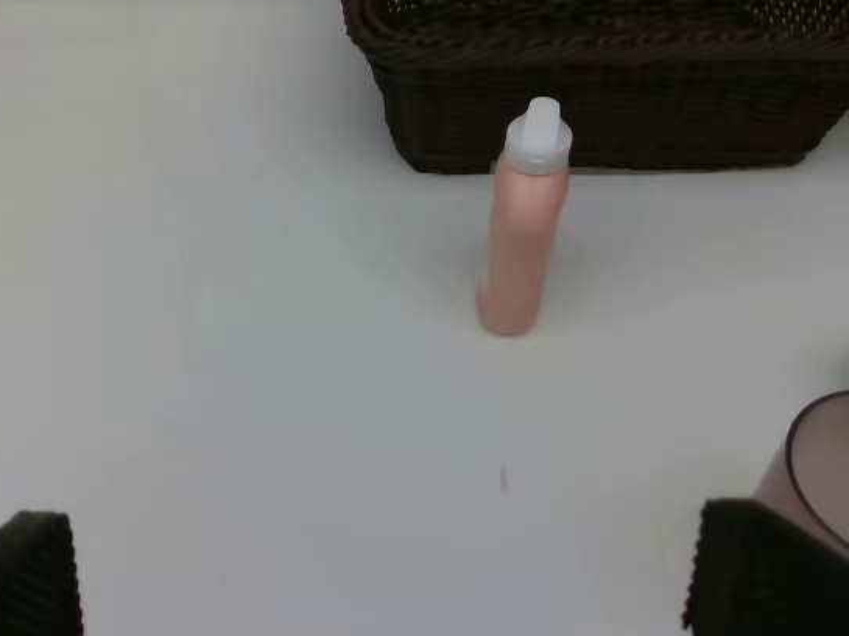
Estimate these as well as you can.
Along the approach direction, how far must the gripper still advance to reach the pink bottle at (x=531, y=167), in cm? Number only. 28.1
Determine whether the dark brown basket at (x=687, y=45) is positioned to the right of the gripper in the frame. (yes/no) Yes.
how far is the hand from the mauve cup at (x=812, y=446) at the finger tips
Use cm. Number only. 24.8
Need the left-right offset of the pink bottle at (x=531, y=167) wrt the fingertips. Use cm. right by 7.0
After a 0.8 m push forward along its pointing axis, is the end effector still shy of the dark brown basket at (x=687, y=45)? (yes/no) No.
